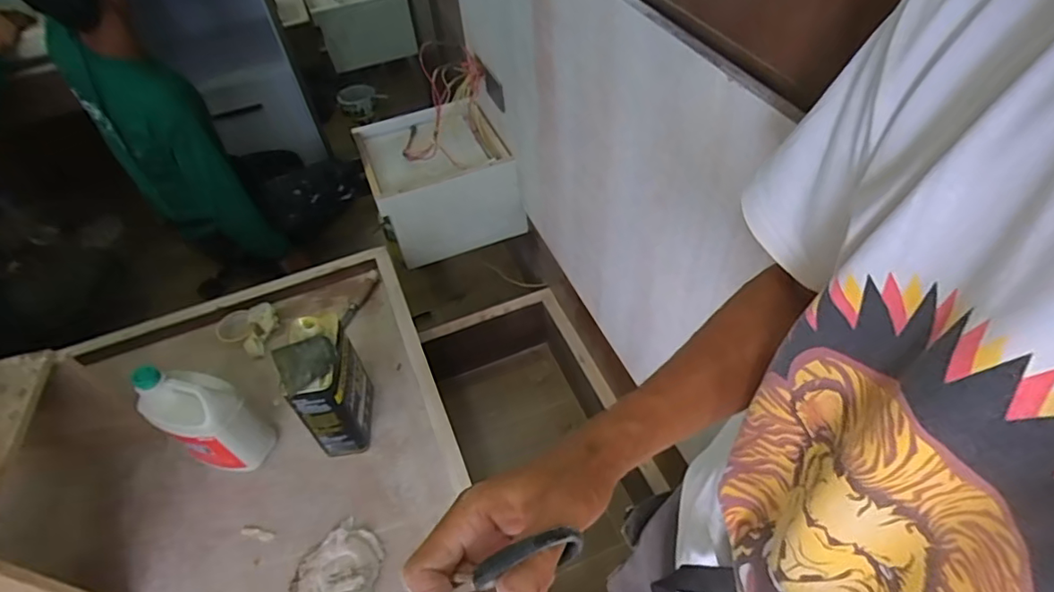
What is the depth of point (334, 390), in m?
0.978
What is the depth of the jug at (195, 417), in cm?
101.9
